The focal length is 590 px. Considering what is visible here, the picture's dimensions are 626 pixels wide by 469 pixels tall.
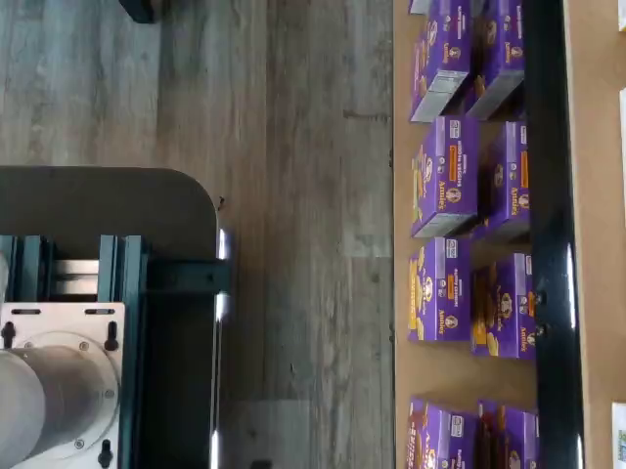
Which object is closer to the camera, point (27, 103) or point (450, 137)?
point (450, 137)

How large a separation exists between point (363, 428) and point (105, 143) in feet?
2.222

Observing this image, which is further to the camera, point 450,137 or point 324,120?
point 324,120

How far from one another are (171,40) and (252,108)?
0.199 metres

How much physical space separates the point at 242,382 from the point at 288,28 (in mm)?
646

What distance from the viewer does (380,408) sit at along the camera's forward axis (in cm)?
100.2

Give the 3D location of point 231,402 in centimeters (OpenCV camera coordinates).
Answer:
(-15.3, 26.8, 100.7)

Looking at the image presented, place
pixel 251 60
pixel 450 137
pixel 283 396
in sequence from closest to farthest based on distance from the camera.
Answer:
pixel 450 137 < pixel 283 396 < pixel 251 60

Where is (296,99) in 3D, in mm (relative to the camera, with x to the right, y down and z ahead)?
(-45, -267, 1078)

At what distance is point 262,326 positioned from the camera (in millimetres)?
1023

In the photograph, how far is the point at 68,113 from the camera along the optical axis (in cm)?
107.3

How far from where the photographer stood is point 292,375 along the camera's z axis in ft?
3.320

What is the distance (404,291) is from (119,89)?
2.062 feet

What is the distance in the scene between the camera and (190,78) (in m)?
1.082

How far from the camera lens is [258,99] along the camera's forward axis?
107.8cm

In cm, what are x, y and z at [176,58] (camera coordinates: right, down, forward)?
(-26.6, -34.3, 108.8)

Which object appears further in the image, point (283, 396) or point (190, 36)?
point (190, 36)

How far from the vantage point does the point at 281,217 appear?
1047 millimetres

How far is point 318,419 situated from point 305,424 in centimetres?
2.3

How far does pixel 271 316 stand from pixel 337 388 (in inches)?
6.62

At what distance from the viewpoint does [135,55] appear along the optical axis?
108.8 cm

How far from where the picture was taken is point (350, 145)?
3.497 ft

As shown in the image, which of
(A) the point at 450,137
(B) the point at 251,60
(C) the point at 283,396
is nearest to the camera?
(A) the point at 450,137
